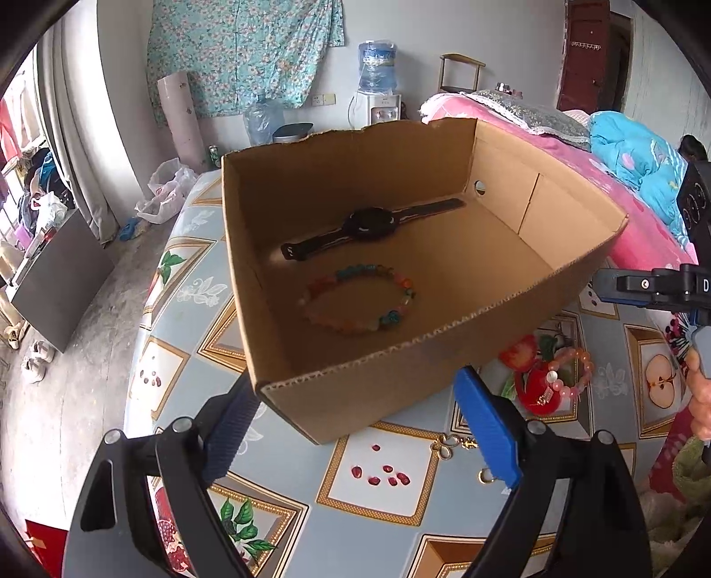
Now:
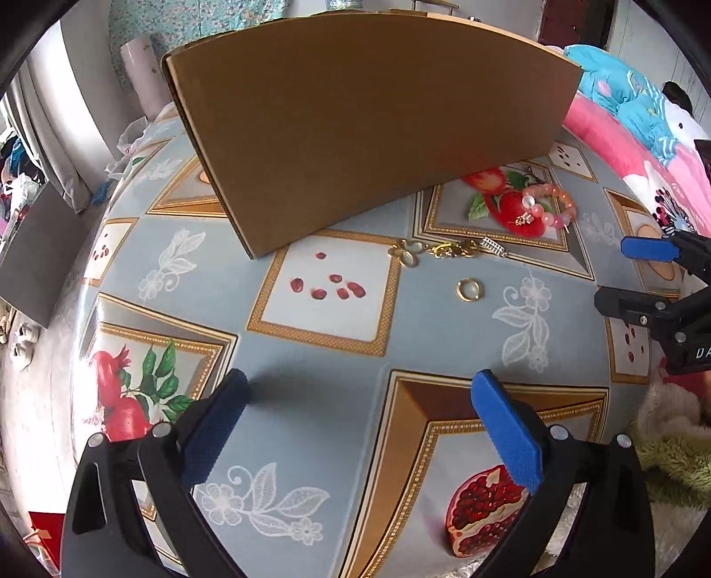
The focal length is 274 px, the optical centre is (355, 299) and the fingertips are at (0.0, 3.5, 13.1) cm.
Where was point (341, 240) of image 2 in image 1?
[392, 434]
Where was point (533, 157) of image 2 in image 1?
[564, 306]
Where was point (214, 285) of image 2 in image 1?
[281, 459]
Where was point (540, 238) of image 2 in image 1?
[555, 412]
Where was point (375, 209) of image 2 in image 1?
[422, 402]
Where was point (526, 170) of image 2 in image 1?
[556, 329]
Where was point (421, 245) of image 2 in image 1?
[456, 439]
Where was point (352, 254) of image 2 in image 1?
[401, 447]
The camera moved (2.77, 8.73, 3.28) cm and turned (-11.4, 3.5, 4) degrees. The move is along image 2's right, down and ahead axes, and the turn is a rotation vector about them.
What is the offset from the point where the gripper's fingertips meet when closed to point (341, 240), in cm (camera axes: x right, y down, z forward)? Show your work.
In image 1: (392, 434)
Lens distortion: too large to triangulate
Depth by eye: about 15.2 cm
Right of the camera = (x - centre x) * depth / focal length = (341 - 355) * 15.2 / 274 = -0.8 cm
Down from the camera = (y - centre y) * depth / focal length = (240 - 299) * 15.2 / 274 = -3.3 cm
From the fingertips = (right, down, depth) - fingertips = (-0.8, -3.3, 15.2) - (0.0, 3.5, 13.1) = (-0.8, -6.8, 2.1) cm
Is that point where the fingertips would close? no
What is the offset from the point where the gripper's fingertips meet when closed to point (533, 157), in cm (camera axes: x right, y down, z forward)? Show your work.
In image 1: (564, 306)
Lens distortion: too large to triangulate
Depth by eye: about 19.8 cm
Right of the camera: about 17.3 cm
Down from the camera: about -13.8 cm
From the fingertips = (right, down, depth) - fingertips = (17.3, -13.8, 19.8) - (0.0, 3.5, 13.1) = (17.3, -17.3, 6.7) cm
Is that point where the fingertips would close? no
